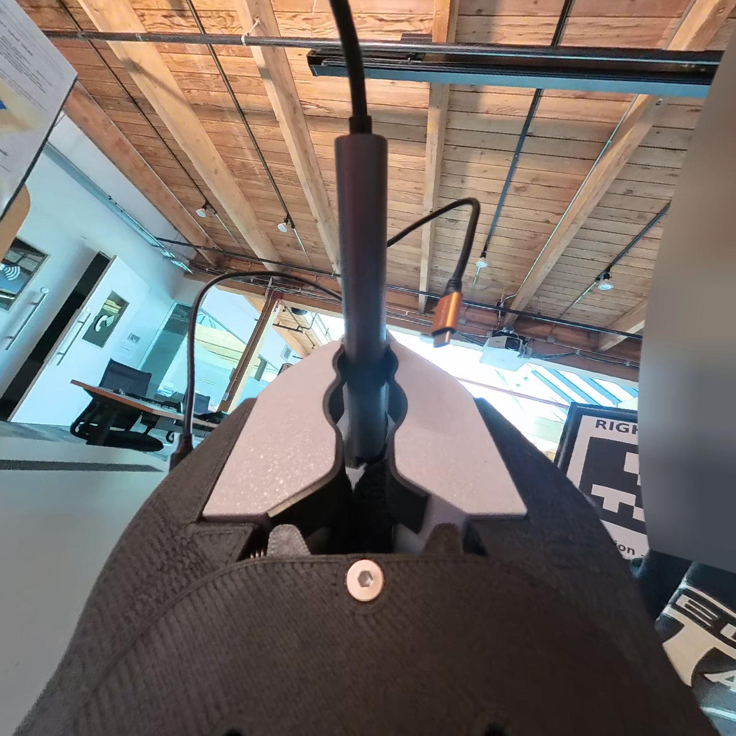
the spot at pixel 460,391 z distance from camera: 0.10 meters
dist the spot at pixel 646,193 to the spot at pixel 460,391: 3.41 meters
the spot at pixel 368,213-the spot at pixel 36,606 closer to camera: the spot at pixel 368,213
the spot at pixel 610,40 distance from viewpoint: 1.74 meters
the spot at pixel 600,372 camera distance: 4.02 meters
